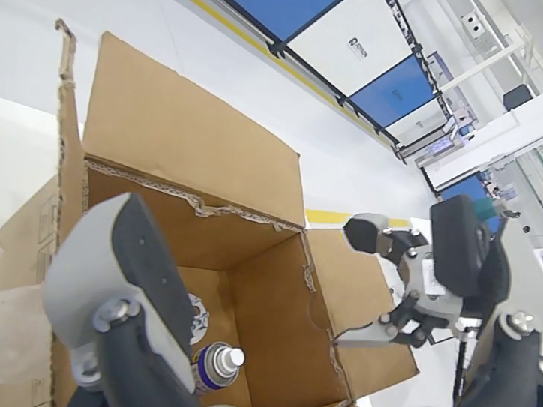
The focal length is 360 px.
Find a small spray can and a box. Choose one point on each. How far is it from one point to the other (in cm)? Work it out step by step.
Small spray can: pixel (217, 364), depth ≈ 34.5 cm
Box: pixel (221, 186), depth ≈ 38.8 cm
Gap across the image ≈ 17.7 cm
Depth gap = 38.8 − 34.5 = 4.3 cm
Distance = √(gap across the image² + depth gap²) = √(17.7² + 4.3²) = 18.2 cm
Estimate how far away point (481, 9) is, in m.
6.197
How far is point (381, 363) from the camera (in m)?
0.470
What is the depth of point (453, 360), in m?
3.328
